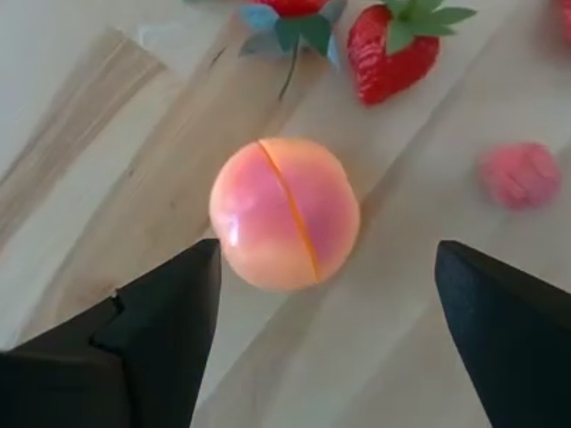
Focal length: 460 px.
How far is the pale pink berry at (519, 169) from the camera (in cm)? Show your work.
Actual size ≈ 2.5 cm
Endpoints: (517, 143), (522, 208)
Size in pixels = sqrt((522 - 517)^2 + (208 - 143)^2) = 65 px
Distance = focal length * actual size / size in pixels = 460 * 2.5 / 65 = 17.7 cm
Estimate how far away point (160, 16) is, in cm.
20.0
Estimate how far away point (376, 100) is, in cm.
17.5
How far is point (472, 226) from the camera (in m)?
0.19
